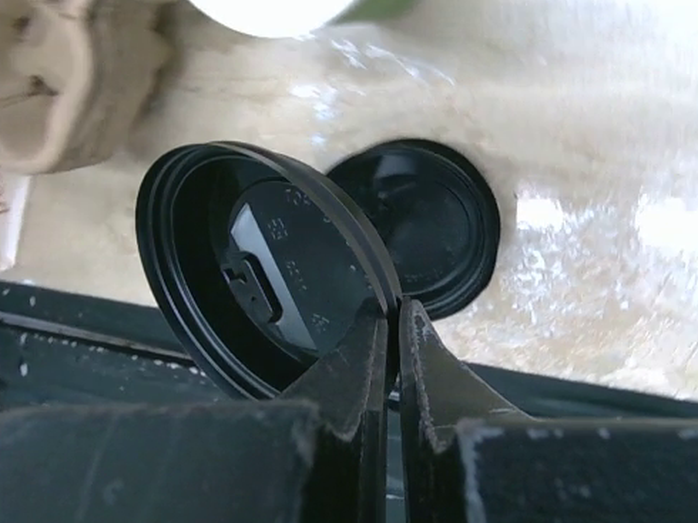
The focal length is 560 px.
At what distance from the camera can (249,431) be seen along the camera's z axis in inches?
1.33

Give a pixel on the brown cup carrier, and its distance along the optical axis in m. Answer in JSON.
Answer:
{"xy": [33, 49], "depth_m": 0.319}

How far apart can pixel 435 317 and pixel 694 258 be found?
0.130 m

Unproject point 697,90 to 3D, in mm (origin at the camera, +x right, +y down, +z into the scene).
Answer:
(157, -77, 235)

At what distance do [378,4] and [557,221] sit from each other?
14.0 centimetres

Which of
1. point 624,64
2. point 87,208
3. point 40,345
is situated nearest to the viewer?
point 624,64

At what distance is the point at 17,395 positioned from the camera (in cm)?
49.4

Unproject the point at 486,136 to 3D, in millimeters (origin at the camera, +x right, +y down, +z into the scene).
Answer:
(70, -64, 280)

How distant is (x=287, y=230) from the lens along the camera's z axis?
15.7cm

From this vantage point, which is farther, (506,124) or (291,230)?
(506,124)

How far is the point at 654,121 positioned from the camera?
24.6 centimetres

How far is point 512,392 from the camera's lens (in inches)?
12.67

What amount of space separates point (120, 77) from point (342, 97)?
11.1 centimetres

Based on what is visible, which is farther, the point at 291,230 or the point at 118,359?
the point at 118,359

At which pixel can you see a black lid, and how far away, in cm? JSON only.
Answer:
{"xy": [261, 270], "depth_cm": 17.5}

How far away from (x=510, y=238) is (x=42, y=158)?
0.796 feet

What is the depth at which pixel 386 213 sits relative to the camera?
27.0cm

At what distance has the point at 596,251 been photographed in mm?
276

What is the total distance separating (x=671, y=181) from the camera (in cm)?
25.1
